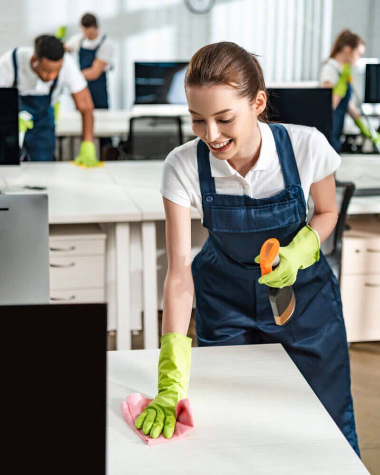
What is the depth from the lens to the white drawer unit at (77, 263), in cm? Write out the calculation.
Edges: (77, 224), (77, 302)
Real span across the line of sight ~ 32.5 cm
Span in the image = 302 - 224 = 78 px
Focal length ~ 640 px
Depth = focal length * real span / span in the image = 640 * 32.5 / 78 = 266.7 cm
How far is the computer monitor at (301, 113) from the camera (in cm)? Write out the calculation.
Edges: (267, 115), (332, 115)
Real span across the line of sight ~ 30.8 cm
Span in the image = 332 - 267 = 65 px
Depth = focal length * real span / span in the image = 640 * 30.8 / 65 = 303.3 cm
